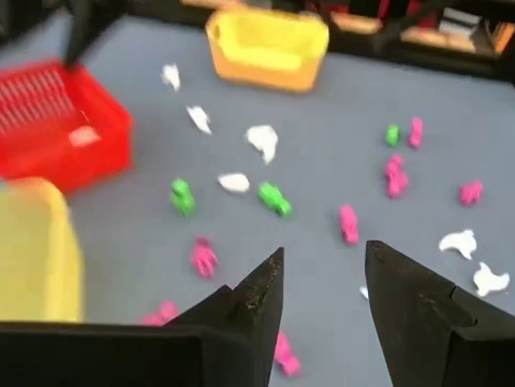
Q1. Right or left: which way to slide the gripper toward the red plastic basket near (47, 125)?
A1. left

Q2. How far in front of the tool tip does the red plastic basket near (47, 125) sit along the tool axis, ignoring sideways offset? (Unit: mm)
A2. 279

